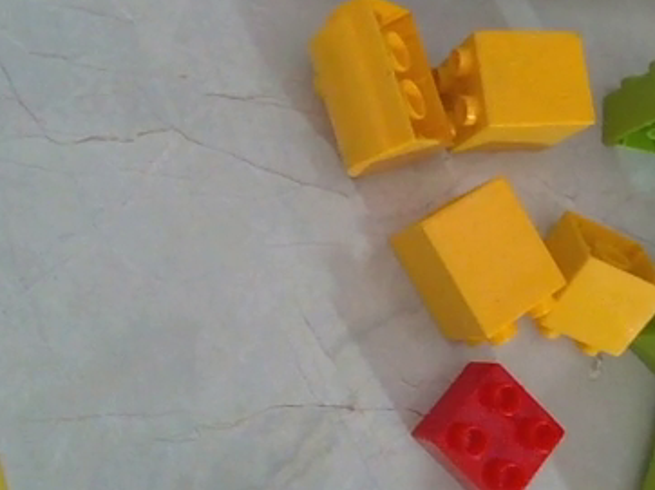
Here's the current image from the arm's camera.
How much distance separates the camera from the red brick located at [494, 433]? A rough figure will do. 21 centimetres
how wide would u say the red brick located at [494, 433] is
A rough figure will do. 4 centimetres
